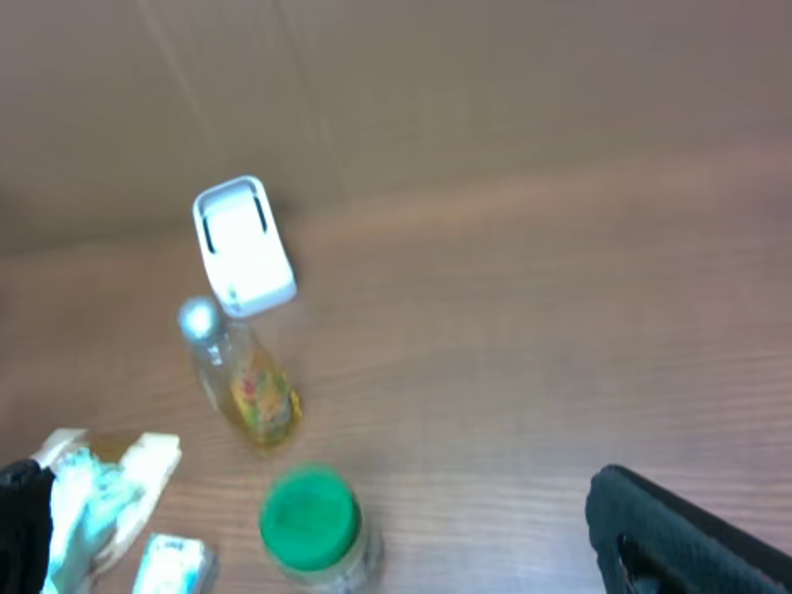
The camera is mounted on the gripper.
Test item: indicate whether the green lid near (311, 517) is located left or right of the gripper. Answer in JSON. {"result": "left"}
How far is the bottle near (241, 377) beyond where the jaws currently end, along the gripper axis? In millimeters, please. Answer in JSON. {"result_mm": 286}
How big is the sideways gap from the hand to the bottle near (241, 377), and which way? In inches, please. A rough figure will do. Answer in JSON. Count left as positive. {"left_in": 3}
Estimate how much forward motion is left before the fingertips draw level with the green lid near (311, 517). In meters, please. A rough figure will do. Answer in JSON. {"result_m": 0.18}
